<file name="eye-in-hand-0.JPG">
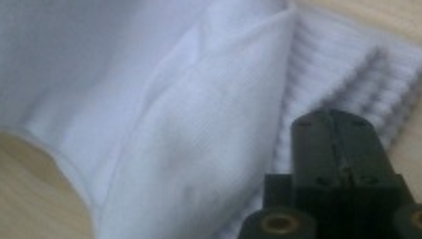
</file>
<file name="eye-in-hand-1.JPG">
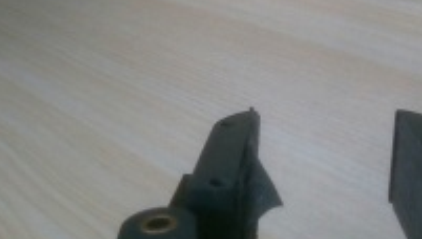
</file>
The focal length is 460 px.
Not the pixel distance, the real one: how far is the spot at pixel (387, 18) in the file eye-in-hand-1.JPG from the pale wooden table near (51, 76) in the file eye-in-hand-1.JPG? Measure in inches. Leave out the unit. 7.1
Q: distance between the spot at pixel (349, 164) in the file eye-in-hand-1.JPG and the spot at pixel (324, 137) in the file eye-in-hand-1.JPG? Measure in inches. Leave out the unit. 0.6
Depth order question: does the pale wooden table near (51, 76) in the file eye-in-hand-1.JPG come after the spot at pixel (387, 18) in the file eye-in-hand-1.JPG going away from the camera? yep
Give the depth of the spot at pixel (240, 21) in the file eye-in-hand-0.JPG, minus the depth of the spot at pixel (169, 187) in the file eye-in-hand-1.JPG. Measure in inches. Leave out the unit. -4.0
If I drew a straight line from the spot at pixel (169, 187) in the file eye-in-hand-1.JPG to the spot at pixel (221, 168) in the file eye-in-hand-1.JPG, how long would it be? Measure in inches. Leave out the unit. 4.6
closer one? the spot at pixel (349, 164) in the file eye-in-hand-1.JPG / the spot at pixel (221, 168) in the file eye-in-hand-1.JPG spot at pixel (221, 168) in the file eye-in-hand-1.JPG
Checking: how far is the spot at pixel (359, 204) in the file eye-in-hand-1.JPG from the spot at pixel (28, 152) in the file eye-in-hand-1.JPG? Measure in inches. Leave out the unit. 6.6
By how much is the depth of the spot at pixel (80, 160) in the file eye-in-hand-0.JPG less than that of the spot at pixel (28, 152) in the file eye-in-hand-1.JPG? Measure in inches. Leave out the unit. 5.3
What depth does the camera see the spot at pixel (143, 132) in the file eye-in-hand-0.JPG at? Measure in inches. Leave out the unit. 3.7
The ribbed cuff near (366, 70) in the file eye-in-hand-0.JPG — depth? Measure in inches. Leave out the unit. 3.6
